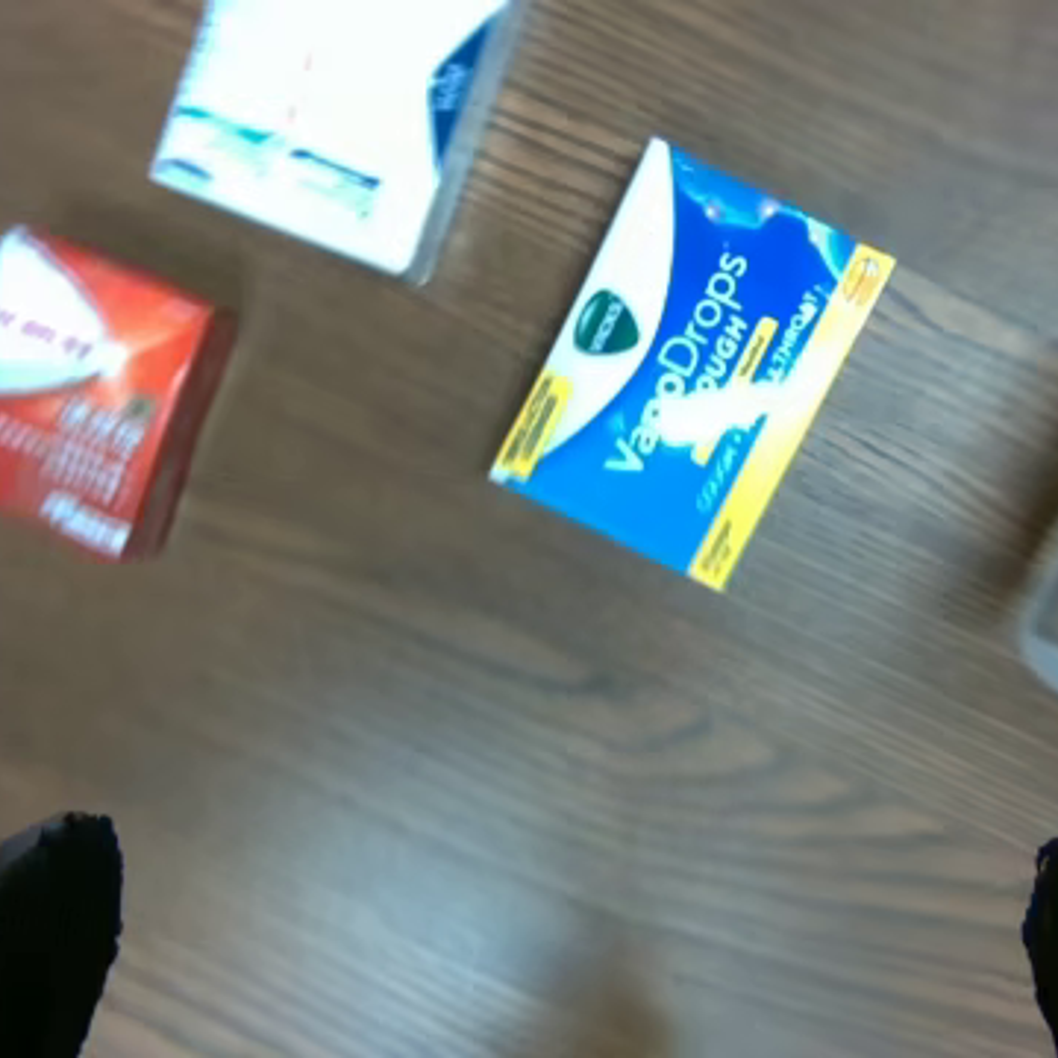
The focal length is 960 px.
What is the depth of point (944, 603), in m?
0.32
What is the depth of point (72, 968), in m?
0.09
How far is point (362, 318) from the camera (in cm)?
31.7
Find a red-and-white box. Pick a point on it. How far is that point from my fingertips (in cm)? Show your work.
Where the fingertips would meet: at (559, 869), depth ≈ 9.5 cm
Red-and-white box: at (92, 357), depth ≈ 29.5 cm
Forward = object depth - fingertip depth = 29.5 - 9.5 = 20.0 cm
Right of the fingertips ≈ -14.7 cm
Down from the fingertips ≈ -8.8 cm
Total distance = √(forward² + right² + down²) = √(20.0² + (-14.7)² + (-8.8)²) = 26.3 cm
